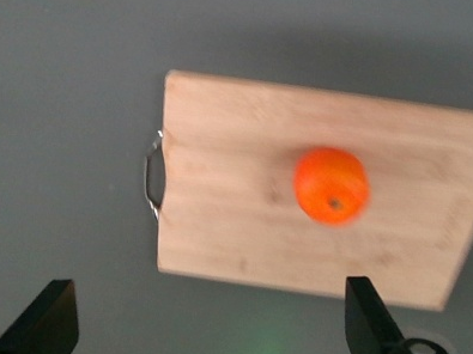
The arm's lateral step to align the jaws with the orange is four inches to the right.
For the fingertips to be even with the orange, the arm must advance ten inches.
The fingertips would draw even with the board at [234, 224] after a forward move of thirteen inches.
